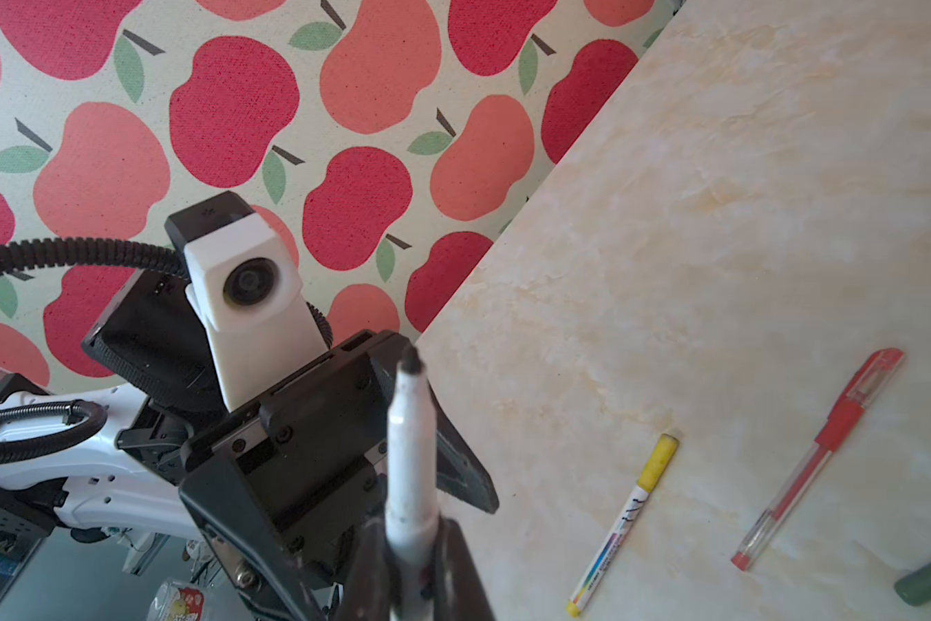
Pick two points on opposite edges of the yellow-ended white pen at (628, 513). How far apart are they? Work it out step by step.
Real size ≈ 14.1 cm
Edges: (571, 616), (672, 437)
Size in pixels = √((672 − 571)² + (616 − 437)²) = 206 px
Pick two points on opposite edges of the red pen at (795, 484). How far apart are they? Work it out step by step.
Real size ≈ 15.1 cm
Edges: (737, 566), (892, 348)
Size in pixels = √((892 − 737)² + (566 − 348)²) = 267 px
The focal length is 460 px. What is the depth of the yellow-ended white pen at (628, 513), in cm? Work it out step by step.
Depth = focal length × real size / size in pixels = 460 × 14.1 / 206 = 31.5 cm
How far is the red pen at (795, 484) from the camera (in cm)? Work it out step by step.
Depth = focal length × real size / size in pixels = 460 × 15.1 / 267 = 26.0 cm
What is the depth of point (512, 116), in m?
0.692
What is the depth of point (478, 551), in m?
0.430
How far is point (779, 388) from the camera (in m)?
0.311
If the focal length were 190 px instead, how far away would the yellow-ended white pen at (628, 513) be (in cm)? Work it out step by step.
Depth = focal length × real size / size in pixels = 190 × 14.1 / 206 = 13.0 cm
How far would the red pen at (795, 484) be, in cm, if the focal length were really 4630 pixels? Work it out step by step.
Depth = focal length × real size / size in pixels = 4630 × 15.1 / 267 = 261.8 cm
